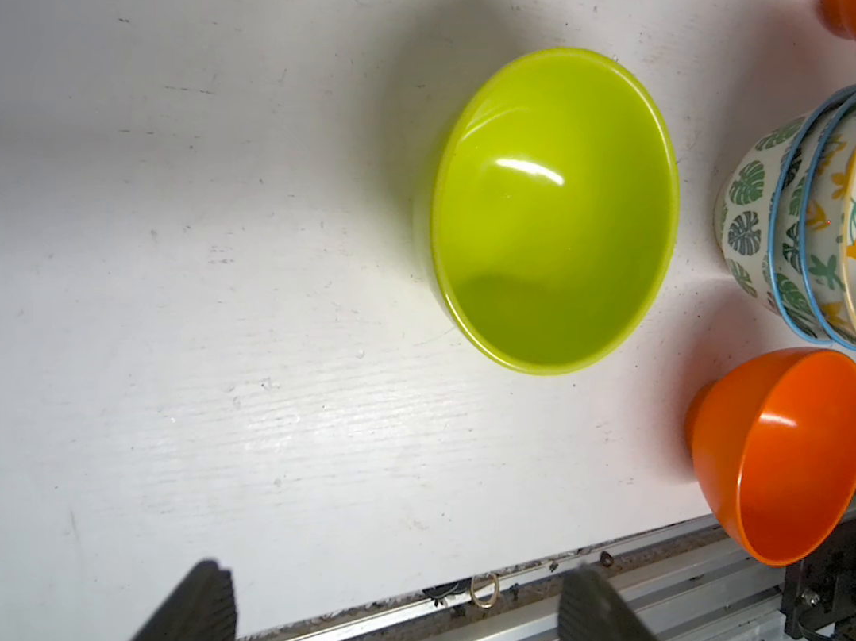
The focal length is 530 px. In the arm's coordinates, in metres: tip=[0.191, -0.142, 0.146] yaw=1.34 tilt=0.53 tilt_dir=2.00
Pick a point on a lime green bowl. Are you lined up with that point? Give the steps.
Lime green bowl: pixel (553, 209)
Going straight down, the gripper lands at: (261, 370)
Gap right in the picture ≈ 0.128 m
Gap up in the picture ≈ 0.060 m
Picture right, in the arm's axes = (cos(yaw), sin(yaw)) = (cos(1.34), sin(1.34)) = (0.229, 0.973)
Picture up, in the arm's axes = (-sin(yaw), cos(yaw)) = (-0.973, 0.229)
Move = gap right * picture right + gap up * picture up = 0.128 * (0.229, 0.973) + 0.060 * (-0.973, 0.229) = (-0.029, 0.138) m
Goal = tip + move = (0.191, -0.142) + (-0.029, 0.138) = (0.162, -0.004) m
Distance to move = sqrt((-0.029)^2 + 0.138^2) = 0.141 m
Lined up (within 0.02 m)? 0.141 >= 0.02, so no
